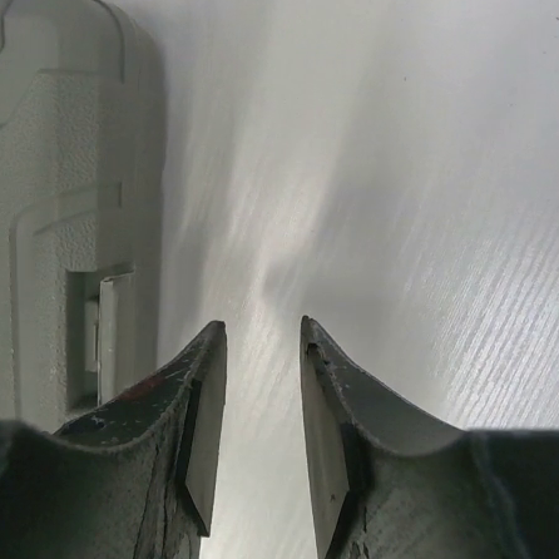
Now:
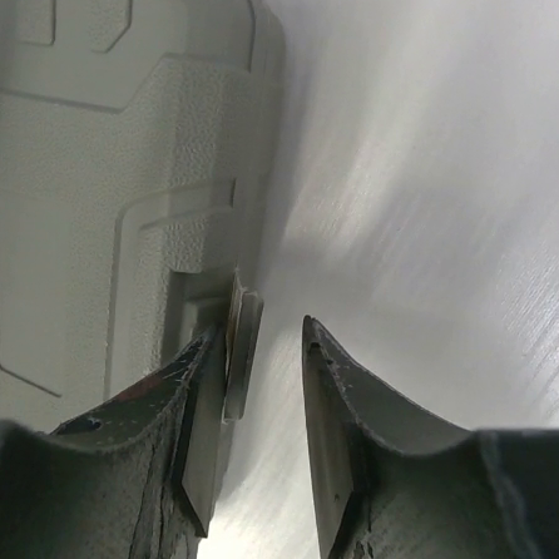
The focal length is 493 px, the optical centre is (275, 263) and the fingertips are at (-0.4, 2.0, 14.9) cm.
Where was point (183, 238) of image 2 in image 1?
[76, 239]
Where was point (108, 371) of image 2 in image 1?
[17, 378]
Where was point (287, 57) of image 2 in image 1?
[158, 67]
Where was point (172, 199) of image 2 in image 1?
[61, 204]
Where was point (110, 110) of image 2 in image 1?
out of view
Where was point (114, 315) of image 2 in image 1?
[17, 321]
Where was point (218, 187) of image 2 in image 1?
[105, 189]
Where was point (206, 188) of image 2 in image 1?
[92, 191]
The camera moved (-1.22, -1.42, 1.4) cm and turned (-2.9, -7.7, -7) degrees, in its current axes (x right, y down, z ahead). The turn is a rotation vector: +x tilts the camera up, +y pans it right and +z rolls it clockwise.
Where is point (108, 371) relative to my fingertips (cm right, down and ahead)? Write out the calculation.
Same point in image 1: (17, 378)
Lens distortion: small
With the camera's turn undone = (17, 378) rotated by (2.9, 7.7, 7) degrees = (88, 320)
Shift in y = 320 - 371 = -51 px
Pixels from centre = 320 - 263 = 57 px
Depth = (focal length * move down - pixels from centre * move ahead) / shift = (493 * (-1.42) - 57 * 1.4) / (-51) = (-700.06 - 79.8) / (-51) = -779.86 / (-51) = 15.3 cm
Right of the camera = (x - centre x) * depth / focal length = (108 - 275) * 15.3 / 493 = -5.2 cm
Down from the camera = (y - centre y) * depth / focal length = (371 - 263) * 15.3 / 493 = 3.4 cm
Offset = (right, down, depth) - fingertips = (-5.2, 3.4, 15.3) - (-0.4, 2.0, 14.9) = (-4.8, 1.4, 0.4) cm
Would closing now pinch that exact spot? maybe
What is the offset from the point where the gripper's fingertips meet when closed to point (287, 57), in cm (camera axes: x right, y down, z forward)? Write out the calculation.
Same point in image 1: (158, 67)
Lens distortion: small
With the camera's turn undone = (158, 67) rotated by (2.9, 7.7, 7) degrees = (250, 33)
Shift in x = 250 - 287 = -37 px
Pixels from centre = 250 - 275 = -25 px
Depth = (focal length * move right - pixels from centre * move ahead) / shift = (493 * (-1.22) - (-25) * 1.4) / (-37) = (-601.46 - (-35)) / (-37) = -566.46 / (-37) = 15.3 cm
Right of the camera = (x - centre x) * depth / focal length = (287 - 275) * 15.3 / 493 = 0.4 cm
Down from the camera = (y - centre y) * depth / focal length = (57 - 263) * 15.3 / 493 = -6.4 cm
Offset = (right, down, depth) - fingertips = (0.4, -6.4, 15.3) - (-0.4, 2.0, 14.9) = (0.8, -8.4, 0.4) cm
Would closing now pinch that exact spot? no
